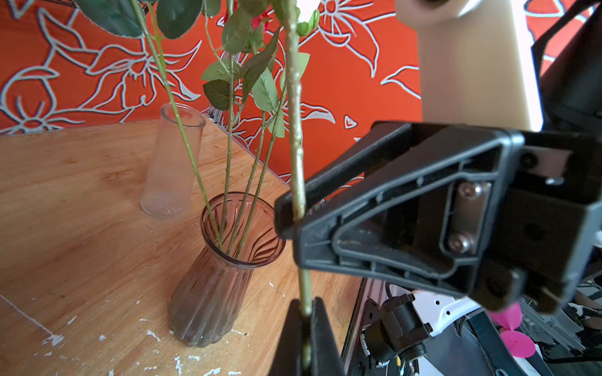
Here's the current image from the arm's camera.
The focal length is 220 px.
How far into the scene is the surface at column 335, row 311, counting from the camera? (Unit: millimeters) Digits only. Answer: 492
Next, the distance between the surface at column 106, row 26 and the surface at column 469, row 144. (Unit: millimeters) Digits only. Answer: 214
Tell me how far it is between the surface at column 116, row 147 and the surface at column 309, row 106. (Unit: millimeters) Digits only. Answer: 503
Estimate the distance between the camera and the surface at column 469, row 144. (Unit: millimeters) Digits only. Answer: 76
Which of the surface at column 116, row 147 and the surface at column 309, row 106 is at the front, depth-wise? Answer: surface at column 116, row 147
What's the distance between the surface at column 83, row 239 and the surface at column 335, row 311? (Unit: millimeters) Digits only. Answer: 475
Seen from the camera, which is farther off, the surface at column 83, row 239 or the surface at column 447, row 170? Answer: surface at column 83, row 239
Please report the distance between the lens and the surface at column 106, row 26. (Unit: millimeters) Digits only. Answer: 144
